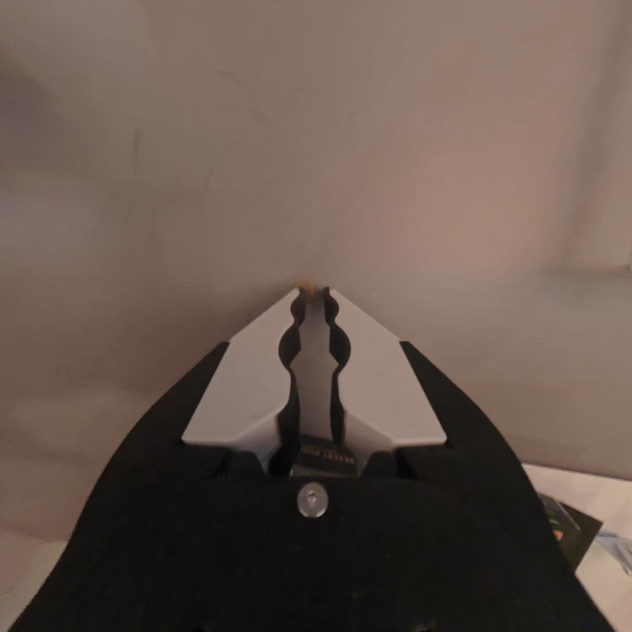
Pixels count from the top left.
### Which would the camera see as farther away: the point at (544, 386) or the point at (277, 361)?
the point at (544, 386)

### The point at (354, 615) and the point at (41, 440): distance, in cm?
approx. 23.5 centimetres

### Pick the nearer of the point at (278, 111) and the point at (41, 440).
the point at (278, 111)

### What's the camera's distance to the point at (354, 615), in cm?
approx. 3.7 centimetres

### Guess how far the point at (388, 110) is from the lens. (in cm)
approx. 13.4 centimetres

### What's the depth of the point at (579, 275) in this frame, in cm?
approx. 15.2 centimetres

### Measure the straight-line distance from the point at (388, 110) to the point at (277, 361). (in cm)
approx. 13.7 centimetres

